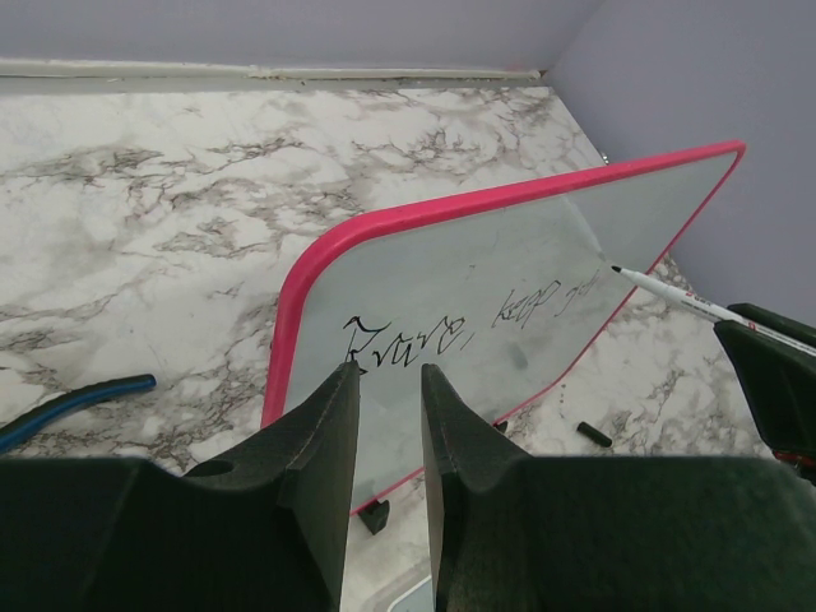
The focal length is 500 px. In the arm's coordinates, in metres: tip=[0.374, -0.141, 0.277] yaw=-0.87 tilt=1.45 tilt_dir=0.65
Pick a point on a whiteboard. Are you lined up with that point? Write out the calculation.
Whiteboard: at (491, 286)
Where the gripper would land, going straight down: (239, 518)
Error right in the image ~ 0.059 m
Error up in the image ~ 0.067 m
Image right, in the arm's axes = (cos(yaw), sin(yaw)) = (cos(-0.87), sin(-0.87)) = (0.645, -0.764)
Image up, in the arm's axes = (-sin(yaw), cos(yaw)) = (0.764, 0.645)
Move = error right * image right + error up * image up = 0.059 * (0.645, -0.764) + 0.067 * (0.764, 0.645) = (0.089, -0.002) m
Target = tip + move = (0.374, -0.141) + (0.089, -0.002) = (0.463, -0.143) m
Length of the move = sqrt(0.089**2 + (-0.002)**2) = 0.089 m
Lined up (within 0.02 m)? 0.089 >= 0.02, so no
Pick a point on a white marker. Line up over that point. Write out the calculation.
White marker: at (684, 298)
Where the gripper would land, going straight down: (239, 518)
Error right in the image ~ 0.198 m
Error up in the image ~ 0.100 m
Image right, in the arm's axes = (cos(yaw), sin(yaw)) = (cos(-0.87), sin(-0.87)) = (0.645, -0.764)
Image up, in the arm's axes = (-sin(yaw), cos(yaw)) = (0.764, 0.645)
Move = error right * image right + error up * image up = 0.198 * (0.645, -0.764) + 0.100 * (0.764, 0.645) = (0.204, -0.087) m
Target = tip + move = (0.374, -0.141) + (0.204, -0.087) = (0.578, -0.228) m
Length of the move = sqrt(0.204**2 + (-0.087)**2) = 0.222 m
Lined up to begin with (within 0.02 m)? 0.222 >= 0.02, so no
